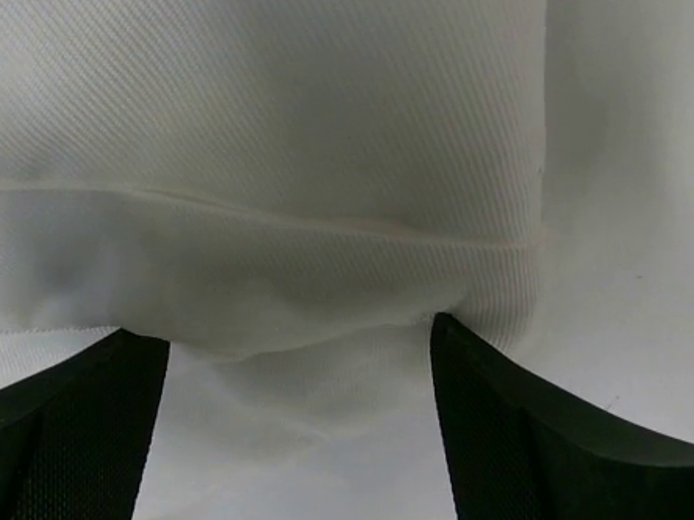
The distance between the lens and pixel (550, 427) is 8.1 centimetres.
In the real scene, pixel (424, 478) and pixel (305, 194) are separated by 12.8 centimetres, point to point.
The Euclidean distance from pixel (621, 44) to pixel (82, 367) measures 10.7 centimetres.
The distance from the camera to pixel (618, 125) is 11.6 centimetres.
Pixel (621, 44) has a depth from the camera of 10.5 centimetres.
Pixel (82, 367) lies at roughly 10.3 centimetres from the camera.
